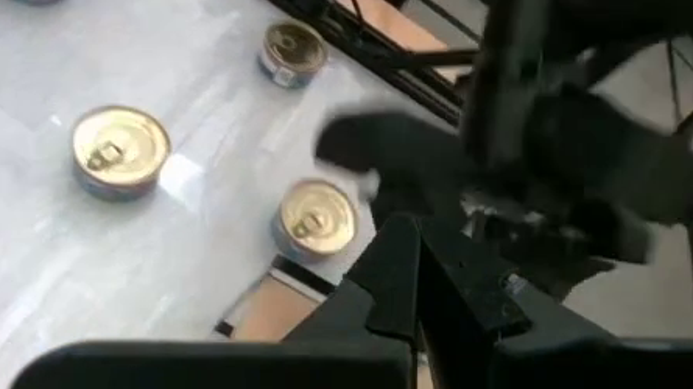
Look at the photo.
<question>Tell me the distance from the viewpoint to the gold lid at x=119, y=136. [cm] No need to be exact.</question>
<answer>About 48 cm from the camera.</answer>
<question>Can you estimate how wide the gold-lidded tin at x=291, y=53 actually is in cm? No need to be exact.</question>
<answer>I'd say 8 cm.</answer>
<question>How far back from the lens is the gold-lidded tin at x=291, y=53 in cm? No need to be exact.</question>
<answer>Its depth is about 65 cm.</answer>
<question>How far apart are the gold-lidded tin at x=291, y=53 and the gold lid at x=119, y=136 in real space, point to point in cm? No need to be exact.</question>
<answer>Just about 25 cm.</answer>
